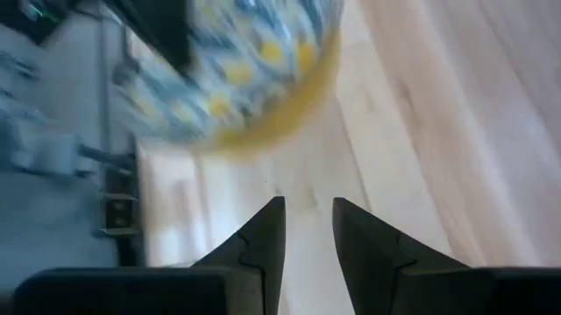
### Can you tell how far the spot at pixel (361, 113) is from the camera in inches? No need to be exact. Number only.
9

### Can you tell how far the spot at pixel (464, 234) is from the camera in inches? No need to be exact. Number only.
7

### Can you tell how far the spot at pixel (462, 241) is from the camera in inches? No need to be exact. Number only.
7

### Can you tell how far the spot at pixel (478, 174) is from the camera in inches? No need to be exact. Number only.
7

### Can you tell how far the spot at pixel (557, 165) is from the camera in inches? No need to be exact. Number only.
7

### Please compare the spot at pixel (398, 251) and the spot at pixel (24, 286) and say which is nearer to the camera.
spot at pixel (24, 286)

